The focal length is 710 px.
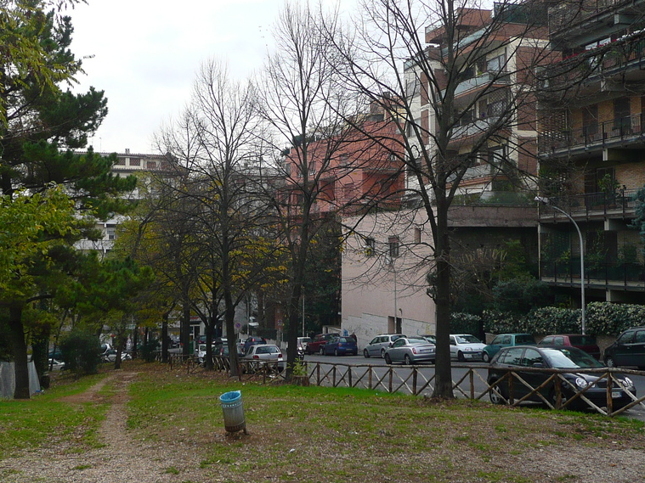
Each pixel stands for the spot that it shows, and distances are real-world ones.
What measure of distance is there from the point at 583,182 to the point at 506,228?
790 cm

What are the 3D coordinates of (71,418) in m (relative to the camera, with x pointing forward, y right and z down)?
(16.37, -5.82, 4.09)

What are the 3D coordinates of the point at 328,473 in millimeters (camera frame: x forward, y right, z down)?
(8925, 67, 2870)

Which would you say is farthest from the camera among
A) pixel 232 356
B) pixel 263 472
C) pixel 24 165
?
pixel 232 356

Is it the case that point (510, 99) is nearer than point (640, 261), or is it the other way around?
point (510, 99)

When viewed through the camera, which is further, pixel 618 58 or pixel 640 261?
pixel 640 261

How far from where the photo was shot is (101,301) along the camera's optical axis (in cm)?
2361

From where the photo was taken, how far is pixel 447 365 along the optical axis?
53.7 feet

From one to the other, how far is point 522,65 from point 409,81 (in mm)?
3742

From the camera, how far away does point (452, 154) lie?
1759 cm

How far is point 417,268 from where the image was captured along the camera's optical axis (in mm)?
16202

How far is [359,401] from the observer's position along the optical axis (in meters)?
17.2

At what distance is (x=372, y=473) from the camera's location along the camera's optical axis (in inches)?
351

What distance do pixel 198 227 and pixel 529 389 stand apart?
1503 centimetres

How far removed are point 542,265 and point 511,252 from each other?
1969 mm

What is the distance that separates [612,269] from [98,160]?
25025 millimetres

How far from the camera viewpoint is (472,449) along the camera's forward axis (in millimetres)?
10401

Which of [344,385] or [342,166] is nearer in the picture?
[342,166]

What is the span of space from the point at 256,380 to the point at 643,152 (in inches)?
854

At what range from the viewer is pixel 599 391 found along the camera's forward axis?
50.7 ft

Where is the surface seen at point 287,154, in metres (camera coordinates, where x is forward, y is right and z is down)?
(25.37, -1.26, -3.13)

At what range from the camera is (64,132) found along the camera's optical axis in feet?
76.6

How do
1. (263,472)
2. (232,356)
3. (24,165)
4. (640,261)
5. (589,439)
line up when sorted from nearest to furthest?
(263,472) → (589,439) → (24,165) → (232,356) → (640,261)
